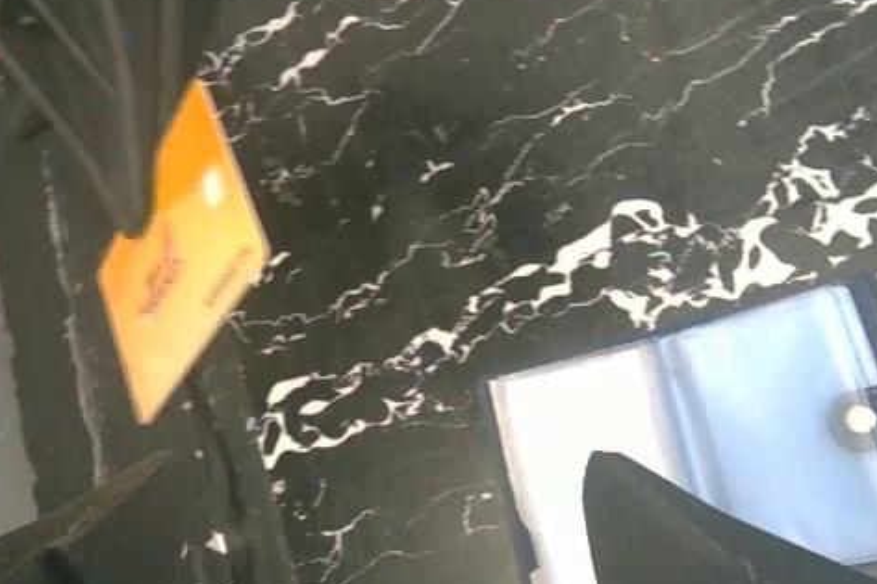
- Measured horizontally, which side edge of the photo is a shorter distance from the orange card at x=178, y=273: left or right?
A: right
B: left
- B: left
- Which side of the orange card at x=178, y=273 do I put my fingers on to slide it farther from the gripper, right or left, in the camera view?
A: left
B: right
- B: right
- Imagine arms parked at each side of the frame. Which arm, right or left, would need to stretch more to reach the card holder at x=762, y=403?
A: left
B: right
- A: left
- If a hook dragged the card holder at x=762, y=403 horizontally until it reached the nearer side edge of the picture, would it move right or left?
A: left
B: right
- B: right
